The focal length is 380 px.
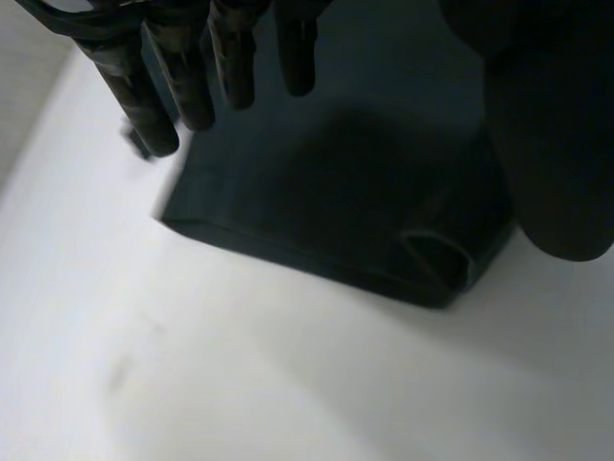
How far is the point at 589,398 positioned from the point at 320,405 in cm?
10.2

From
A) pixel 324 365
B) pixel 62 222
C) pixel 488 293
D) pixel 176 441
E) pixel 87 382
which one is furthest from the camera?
pixel 62 222

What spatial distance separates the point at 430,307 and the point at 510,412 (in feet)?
0.150

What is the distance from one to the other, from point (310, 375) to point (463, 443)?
0.071 m

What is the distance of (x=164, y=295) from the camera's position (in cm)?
26.8

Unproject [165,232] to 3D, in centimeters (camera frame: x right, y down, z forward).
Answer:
(-10.9, 0.2, 29.4)

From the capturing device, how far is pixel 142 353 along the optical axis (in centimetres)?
26.0

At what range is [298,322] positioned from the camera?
194 millimetres

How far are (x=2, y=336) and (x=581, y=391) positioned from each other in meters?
0.535

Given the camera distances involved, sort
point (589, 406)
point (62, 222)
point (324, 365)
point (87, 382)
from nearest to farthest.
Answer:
point (589, 406) < point (324, 365) < point (87, 382) < point (62, 222)

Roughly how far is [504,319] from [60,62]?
791mm

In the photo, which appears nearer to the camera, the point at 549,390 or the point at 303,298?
the point at 549,390

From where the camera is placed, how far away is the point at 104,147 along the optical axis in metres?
0.421

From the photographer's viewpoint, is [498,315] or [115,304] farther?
[115,304]

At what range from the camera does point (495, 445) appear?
129 millimetres

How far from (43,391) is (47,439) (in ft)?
0.150

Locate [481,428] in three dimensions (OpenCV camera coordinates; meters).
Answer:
(0.062, 0.070, 0.133)

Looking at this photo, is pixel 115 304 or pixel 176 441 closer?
pixel 176 441

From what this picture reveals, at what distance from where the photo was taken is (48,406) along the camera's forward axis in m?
0.314

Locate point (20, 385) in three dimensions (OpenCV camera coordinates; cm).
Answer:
(-27.2, 14.7, 35.7)

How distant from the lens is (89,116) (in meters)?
0.491

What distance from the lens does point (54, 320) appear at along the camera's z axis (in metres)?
0.358

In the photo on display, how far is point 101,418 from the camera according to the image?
26.4 cm
